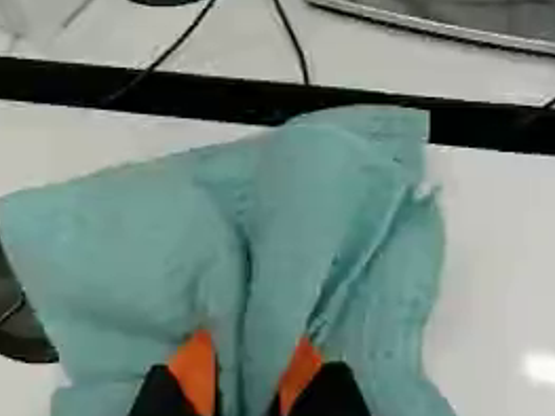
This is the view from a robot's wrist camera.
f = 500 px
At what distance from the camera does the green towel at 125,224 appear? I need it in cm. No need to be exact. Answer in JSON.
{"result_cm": 18}
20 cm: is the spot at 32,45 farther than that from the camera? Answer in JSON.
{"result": true}
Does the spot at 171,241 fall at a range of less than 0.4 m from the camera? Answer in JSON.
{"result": true}
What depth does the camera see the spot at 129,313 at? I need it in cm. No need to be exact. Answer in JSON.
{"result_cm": 17}
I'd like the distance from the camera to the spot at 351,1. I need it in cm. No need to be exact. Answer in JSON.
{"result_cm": 31}
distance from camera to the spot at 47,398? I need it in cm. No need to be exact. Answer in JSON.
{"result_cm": 19}
